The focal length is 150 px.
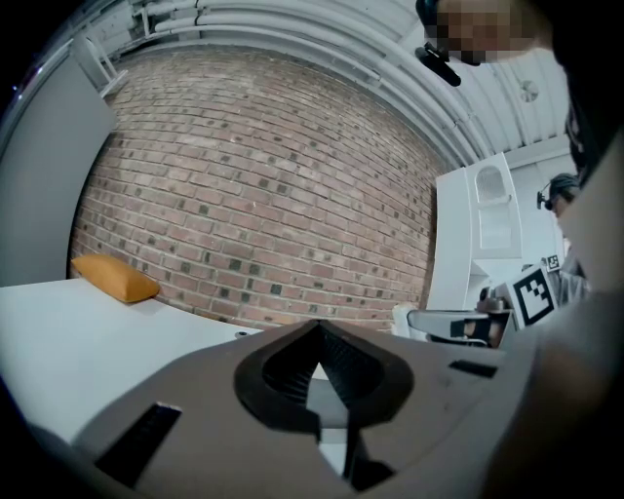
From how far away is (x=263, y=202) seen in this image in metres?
0.56

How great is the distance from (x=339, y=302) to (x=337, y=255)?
221 mm

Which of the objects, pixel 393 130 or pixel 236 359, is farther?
pixel 393 130

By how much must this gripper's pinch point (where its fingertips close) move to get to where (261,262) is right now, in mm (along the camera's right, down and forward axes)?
(-210, 3, 445)

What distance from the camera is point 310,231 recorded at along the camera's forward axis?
24.51 inches

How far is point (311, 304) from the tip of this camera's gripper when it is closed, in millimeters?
539

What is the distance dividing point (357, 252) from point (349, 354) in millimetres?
658

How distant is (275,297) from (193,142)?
0.78m

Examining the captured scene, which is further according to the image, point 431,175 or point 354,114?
point 431,175

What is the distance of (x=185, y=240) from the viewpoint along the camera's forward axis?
1.514 ft

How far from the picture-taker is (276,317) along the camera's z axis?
564 mm

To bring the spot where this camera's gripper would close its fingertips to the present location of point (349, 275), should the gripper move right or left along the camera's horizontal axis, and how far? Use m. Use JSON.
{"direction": "right", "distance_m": 0.163}

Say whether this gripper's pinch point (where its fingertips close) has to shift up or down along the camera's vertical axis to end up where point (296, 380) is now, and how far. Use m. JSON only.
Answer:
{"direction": "down", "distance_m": 0.024}

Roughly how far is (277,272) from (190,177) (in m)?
0.54

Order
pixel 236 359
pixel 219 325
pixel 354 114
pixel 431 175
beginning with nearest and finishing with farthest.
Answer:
pixel 236 359 < pixel 219 325 < pixel 354 114 < pixel 431 175

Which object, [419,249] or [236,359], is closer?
[236,359]

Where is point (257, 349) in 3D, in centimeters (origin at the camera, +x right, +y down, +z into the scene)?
(-2.8, 5.0, 6.2)

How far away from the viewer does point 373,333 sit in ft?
0.27

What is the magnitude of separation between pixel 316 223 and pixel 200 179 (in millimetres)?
527

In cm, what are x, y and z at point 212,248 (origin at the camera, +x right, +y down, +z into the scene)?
(-38.6, -0.1, 49.6)

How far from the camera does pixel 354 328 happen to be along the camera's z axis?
9.3 cm

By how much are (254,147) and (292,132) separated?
0.691 ft

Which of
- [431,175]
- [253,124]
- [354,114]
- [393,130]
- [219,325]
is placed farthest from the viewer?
[431,175]

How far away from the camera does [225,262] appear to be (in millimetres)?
511

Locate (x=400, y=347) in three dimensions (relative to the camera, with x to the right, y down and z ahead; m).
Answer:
(0.042, 0.048, 0.057)

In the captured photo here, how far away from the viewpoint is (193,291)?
18.23 inches

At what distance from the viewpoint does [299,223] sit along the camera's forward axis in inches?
23.94
